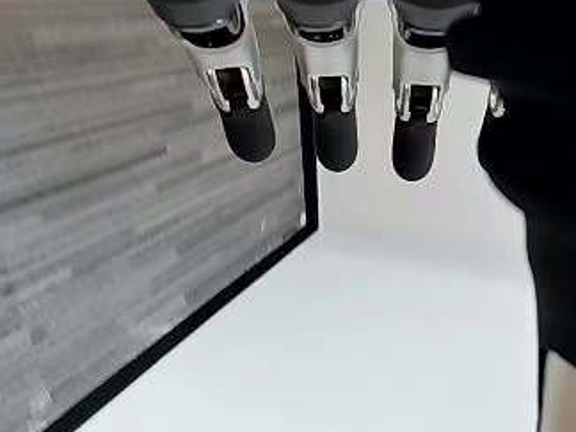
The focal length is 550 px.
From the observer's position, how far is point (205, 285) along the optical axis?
99.8cm

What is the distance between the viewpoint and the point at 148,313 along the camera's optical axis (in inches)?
35.54

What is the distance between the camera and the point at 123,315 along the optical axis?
2.827 feet

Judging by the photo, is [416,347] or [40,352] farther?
[416,347]

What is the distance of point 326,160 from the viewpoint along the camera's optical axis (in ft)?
0.633

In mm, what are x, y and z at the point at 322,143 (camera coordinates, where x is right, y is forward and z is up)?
(12, 186, 24)

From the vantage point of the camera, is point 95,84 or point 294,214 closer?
point 95,84

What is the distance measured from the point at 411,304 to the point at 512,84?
0.962 meters

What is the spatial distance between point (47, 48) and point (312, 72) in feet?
1.991

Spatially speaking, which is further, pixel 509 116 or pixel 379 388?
pixel 379 388

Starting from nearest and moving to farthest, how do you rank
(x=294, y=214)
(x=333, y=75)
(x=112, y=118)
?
1. (x=333, y=75)
2. (x=112, y=118)
3. (x=294, y=214)

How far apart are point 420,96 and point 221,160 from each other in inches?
32.30

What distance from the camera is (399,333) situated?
3.017 ft

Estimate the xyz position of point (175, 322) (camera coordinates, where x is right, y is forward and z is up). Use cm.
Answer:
(-17.9, 95.7, -17.6)

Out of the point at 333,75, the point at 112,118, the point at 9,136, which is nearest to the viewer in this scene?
the point at 333,75

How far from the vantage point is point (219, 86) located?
0.548ft

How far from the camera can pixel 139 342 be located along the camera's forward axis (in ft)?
2.955

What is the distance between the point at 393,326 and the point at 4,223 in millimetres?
570

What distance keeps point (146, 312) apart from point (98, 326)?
8.4 cm

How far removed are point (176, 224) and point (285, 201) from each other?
0.962 ft

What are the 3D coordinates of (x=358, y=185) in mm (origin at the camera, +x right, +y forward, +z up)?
(153, 1211, 67)

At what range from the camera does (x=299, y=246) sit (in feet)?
3.952

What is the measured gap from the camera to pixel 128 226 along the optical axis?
0.839 metres
